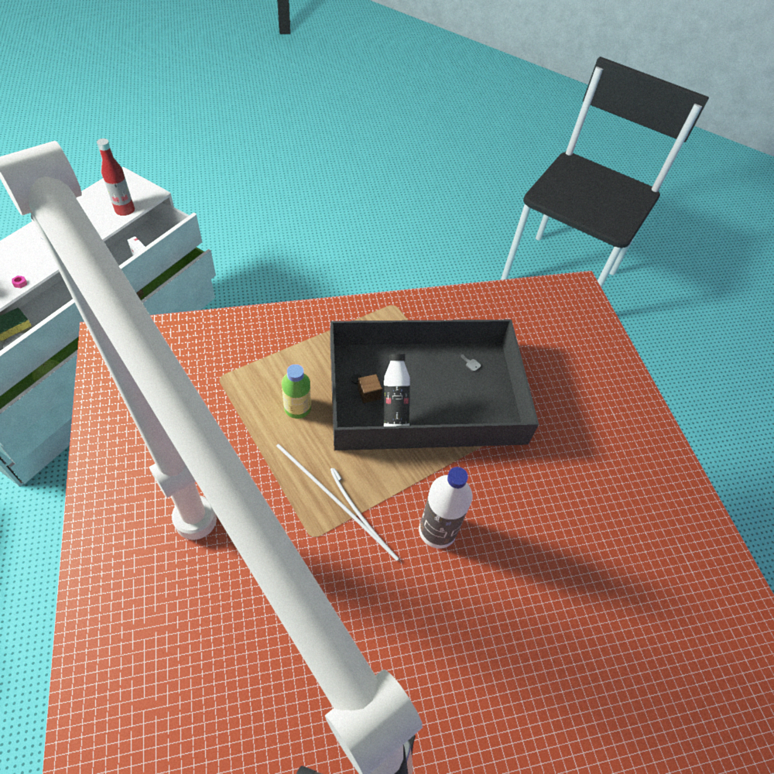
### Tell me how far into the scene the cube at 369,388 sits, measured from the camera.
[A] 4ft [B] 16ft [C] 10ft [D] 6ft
A

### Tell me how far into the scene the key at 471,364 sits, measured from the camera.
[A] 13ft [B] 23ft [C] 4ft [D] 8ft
C

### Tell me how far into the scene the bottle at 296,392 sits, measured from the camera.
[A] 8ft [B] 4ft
B

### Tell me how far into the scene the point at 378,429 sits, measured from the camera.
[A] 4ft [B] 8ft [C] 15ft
A

